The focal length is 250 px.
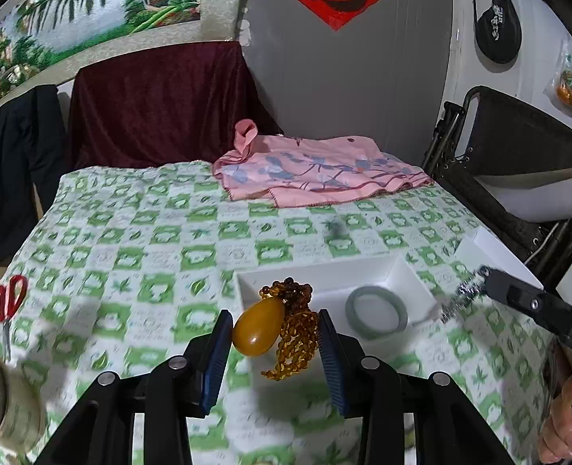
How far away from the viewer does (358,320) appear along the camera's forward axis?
0.23 metres

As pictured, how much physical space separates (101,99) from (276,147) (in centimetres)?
47.6

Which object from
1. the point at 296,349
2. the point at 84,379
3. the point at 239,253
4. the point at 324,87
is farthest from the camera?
the point at 324,87

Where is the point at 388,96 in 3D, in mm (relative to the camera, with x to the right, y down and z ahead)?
(361, -486, 724)

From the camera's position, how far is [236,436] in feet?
0.43

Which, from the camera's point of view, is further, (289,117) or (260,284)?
(289,117)

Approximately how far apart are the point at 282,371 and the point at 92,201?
0.48m

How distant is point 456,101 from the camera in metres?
0.69

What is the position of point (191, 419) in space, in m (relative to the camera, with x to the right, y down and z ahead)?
(-0.071, 0.140, 0.137)

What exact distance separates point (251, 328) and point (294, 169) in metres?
0.42

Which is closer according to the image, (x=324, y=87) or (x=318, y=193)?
(x=318, y=193)

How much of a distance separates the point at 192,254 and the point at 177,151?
33.4 cm

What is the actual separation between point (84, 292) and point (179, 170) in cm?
32.7

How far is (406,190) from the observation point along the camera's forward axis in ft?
1.73

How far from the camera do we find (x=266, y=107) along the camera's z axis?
692mm

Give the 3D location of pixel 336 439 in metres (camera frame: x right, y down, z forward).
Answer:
(0.041, 0.157, 0.136)

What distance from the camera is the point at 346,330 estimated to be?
0.726ft

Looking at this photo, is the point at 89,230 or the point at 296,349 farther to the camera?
the point at 89,230

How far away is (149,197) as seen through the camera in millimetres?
388

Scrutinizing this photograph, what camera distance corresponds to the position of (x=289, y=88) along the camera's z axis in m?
0.67

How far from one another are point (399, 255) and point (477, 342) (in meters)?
0.16

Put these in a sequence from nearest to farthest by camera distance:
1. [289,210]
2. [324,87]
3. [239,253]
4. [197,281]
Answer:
[197,281], [239,253], [289,210], [324,87]

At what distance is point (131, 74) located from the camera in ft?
1.24
